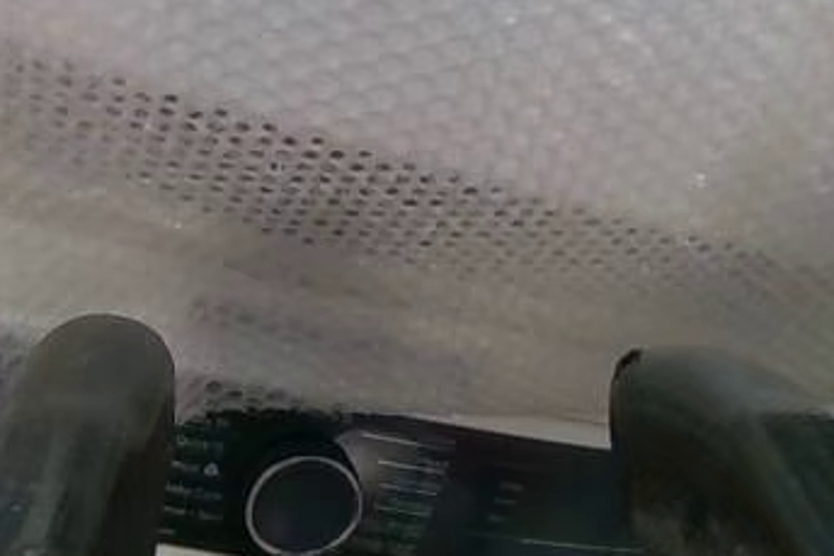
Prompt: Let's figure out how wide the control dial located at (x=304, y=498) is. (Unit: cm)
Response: Around 4.9 cm, I'd say.

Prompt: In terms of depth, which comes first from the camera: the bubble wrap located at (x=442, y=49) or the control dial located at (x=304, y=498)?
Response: The bubble wrap is in front.

